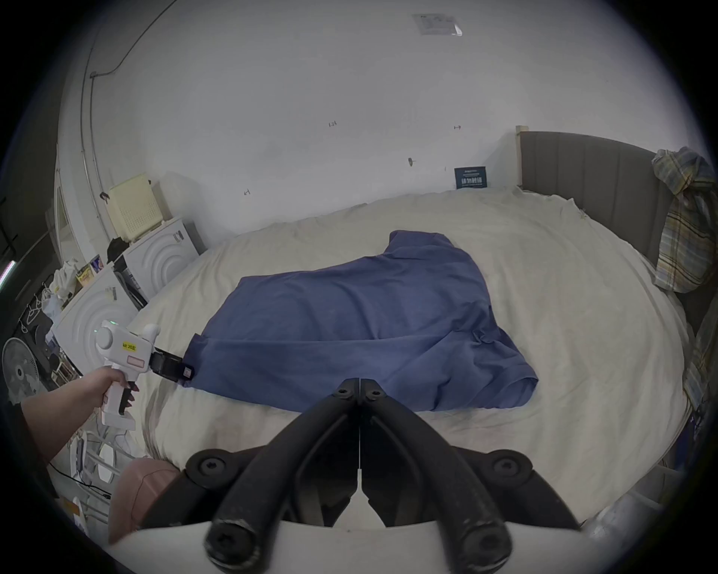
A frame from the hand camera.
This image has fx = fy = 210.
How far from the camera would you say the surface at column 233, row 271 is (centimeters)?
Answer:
About 69.7 cm.
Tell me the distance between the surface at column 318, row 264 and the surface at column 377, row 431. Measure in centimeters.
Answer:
About 50.8 cm.
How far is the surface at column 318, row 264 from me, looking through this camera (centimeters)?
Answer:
About 55.3 cm.
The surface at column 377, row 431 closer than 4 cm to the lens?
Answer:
Nope.
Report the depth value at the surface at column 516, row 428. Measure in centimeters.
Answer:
About 15.5 cm.
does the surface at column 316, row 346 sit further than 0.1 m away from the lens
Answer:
Yep.
